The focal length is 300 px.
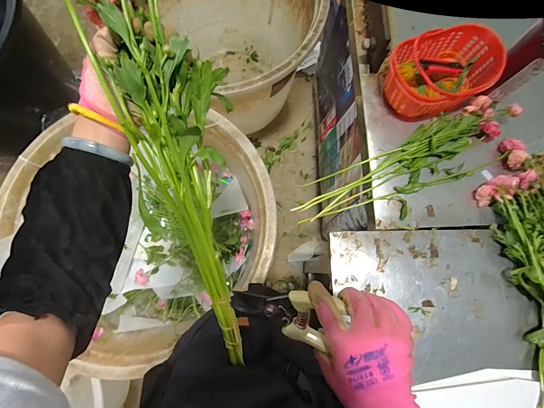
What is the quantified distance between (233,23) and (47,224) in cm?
148.3

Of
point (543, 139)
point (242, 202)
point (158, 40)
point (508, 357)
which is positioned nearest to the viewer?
point (158, 40)

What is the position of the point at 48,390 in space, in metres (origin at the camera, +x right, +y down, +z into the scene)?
(-0.155, 0.129, 0.211)

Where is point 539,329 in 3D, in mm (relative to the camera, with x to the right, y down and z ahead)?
(479, 225, 545)

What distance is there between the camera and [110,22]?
0.27 metres

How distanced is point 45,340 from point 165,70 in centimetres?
25.9

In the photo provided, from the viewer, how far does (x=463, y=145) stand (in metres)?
0.59

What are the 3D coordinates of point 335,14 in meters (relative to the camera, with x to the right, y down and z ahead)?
(0.208, -0.619, 0.992)

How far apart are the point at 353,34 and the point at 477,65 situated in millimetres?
264

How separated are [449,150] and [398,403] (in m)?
0.48

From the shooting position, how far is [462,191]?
23.84 inches

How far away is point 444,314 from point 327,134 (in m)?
0.76

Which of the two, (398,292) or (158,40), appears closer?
(158,40)

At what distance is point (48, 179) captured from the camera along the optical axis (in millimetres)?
290

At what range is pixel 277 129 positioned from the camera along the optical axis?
1470mm

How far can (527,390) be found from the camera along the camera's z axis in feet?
1.73

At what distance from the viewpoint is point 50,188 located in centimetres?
28.4

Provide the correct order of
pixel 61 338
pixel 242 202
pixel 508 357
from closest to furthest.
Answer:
pixel 61 338 < pixel 508 357 < pixel 242 202

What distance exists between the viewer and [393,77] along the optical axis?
579mm

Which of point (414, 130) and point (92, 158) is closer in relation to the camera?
point (92, 158)

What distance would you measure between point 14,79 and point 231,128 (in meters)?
0.84

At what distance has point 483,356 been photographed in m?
0.54
